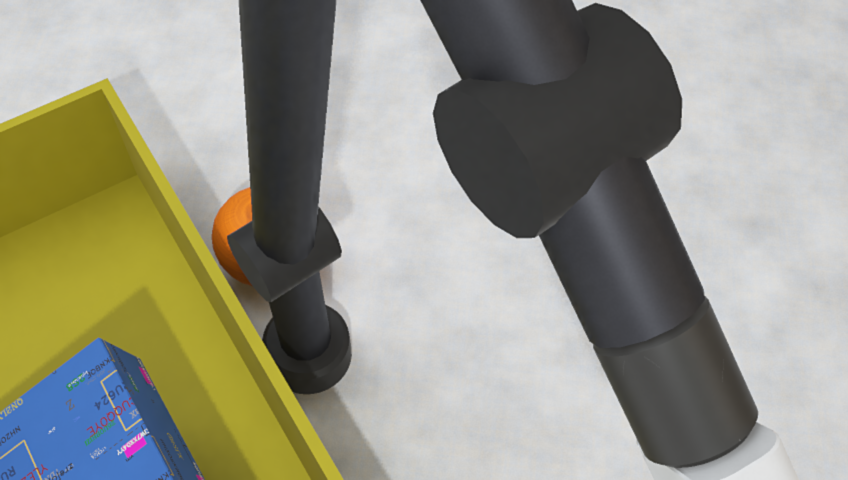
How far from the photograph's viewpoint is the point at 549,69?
0.935 ft

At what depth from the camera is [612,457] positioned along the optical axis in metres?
0.764

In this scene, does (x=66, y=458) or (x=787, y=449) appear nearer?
(x=66, y=458)

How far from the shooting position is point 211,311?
2.718ft

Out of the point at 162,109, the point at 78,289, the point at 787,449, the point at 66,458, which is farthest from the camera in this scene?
the point at 162,109

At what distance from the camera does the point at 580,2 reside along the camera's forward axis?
1.020m

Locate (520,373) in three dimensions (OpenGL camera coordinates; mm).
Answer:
(77, -106, -801)

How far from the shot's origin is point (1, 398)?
788 mm

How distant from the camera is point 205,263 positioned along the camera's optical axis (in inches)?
28.21

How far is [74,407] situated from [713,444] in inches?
17.80

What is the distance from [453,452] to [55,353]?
329mm

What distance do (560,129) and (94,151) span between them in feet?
2.143

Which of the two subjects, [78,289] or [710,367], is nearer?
[710,367]

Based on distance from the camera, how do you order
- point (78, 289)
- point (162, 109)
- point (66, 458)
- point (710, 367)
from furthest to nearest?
point (162, 109)
point (78, 289)
point (66, 458)
point (710, 367)

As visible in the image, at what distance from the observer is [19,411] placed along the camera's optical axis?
648 mm

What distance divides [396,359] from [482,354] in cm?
6.9

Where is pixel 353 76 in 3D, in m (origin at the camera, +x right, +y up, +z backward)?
(-0.068, 0.157, -0.968)

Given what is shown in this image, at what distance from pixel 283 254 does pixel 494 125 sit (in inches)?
14.22

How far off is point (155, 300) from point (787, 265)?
53.3cm

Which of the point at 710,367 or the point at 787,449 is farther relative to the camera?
the point at 787,449

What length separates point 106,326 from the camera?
0.821 m

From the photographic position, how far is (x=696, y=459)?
0.315 meters

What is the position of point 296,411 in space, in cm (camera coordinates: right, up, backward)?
(-8.3, -11.2, -65.6)
